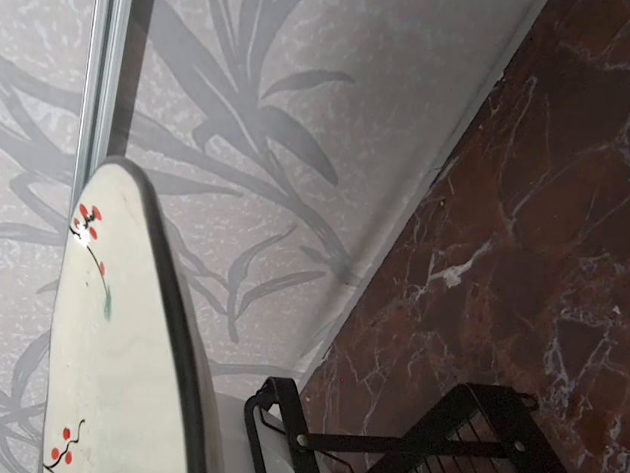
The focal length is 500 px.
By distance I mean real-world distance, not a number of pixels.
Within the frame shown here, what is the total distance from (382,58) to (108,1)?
0.284 metres

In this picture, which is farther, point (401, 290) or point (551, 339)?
point (401, 290)

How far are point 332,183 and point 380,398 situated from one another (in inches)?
10.14

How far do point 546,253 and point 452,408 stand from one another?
0.492 feet

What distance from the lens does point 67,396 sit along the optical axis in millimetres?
179

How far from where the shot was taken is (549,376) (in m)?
0.473

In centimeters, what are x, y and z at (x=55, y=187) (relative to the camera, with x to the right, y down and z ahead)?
(-29.0, -5.2, 52.5)

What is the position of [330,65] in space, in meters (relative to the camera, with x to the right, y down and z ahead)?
(0.008, -0.159, 0.560)

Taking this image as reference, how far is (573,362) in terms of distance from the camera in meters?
0.460

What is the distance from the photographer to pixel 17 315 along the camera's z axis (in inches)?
23.73

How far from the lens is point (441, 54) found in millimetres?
594

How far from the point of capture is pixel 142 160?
0.545 m

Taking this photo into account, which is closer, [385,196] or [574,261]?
[574,261]

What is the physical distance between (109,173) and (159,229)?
0.058m

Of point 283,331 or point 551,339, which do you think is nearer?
point 551,339

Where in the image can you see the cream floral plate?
(114, 438)

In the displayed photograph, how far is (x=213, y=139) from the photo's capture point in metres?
0.561

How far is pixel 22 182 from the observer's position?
20.02 inches
